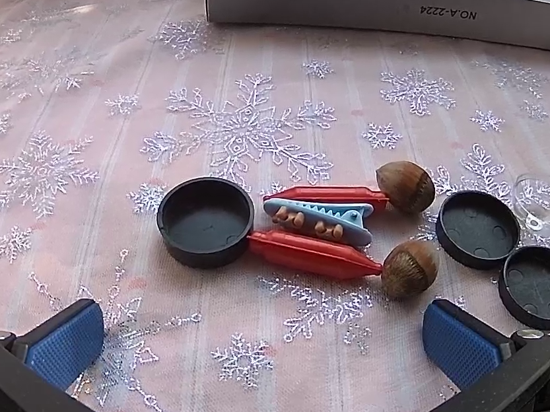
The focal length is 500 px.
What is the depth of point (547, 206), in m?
0.192
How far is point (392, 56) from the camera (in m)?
0.275
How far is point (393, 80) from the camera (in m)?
0.257
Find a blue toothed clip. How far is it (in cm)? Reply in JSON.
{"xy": [333, 221], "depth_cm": 17.2}
